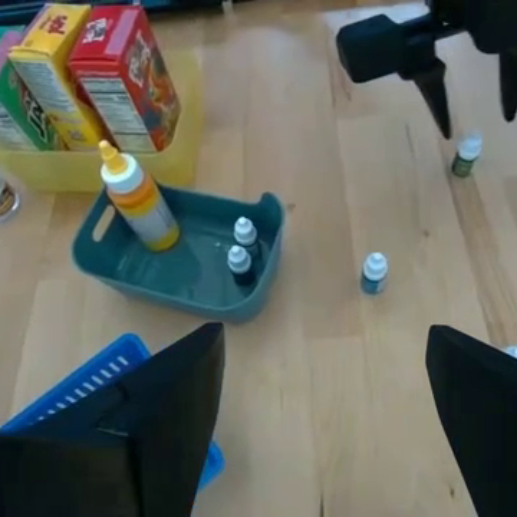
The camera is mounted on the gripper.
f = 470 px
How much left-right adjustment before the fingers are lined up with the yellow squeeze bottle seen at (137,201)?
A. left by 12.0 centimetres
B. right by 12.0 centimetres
A.
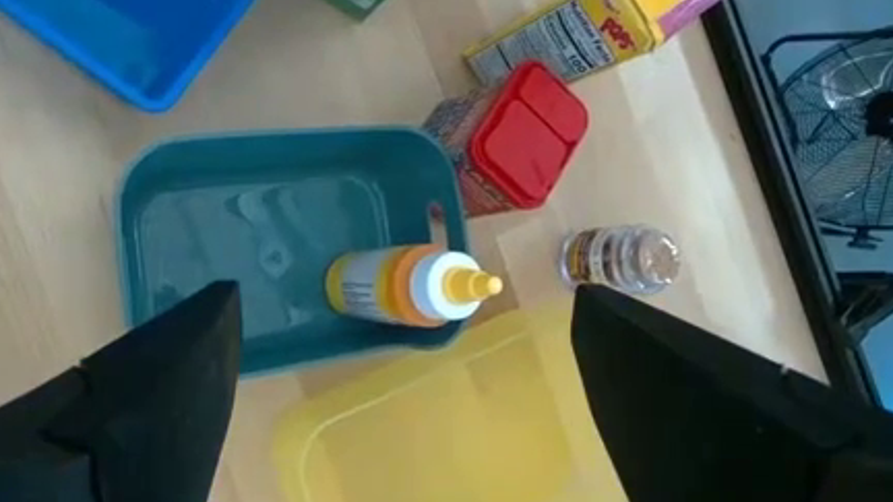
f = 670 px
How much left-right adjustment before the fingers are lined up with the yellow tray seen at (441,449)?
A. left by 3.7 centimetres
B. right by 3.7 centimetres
B.
